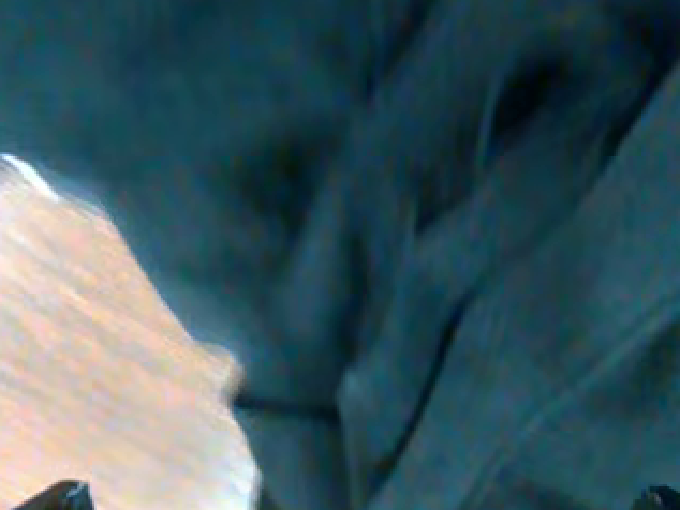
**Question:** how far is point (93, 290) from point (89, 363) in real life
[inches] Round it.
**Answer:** 1 inch

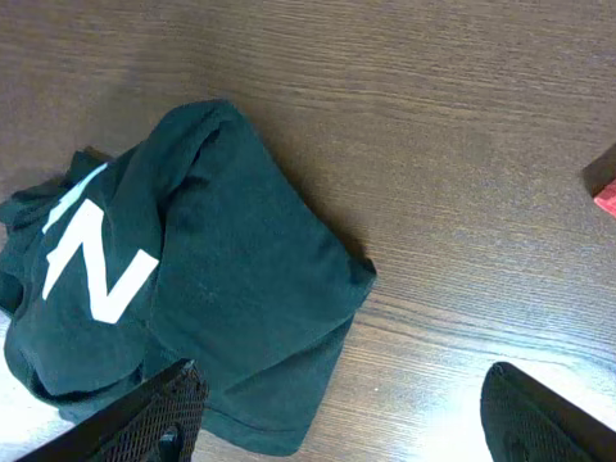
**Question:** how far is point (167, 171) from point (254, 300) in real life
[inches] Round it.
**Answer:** 4 inches

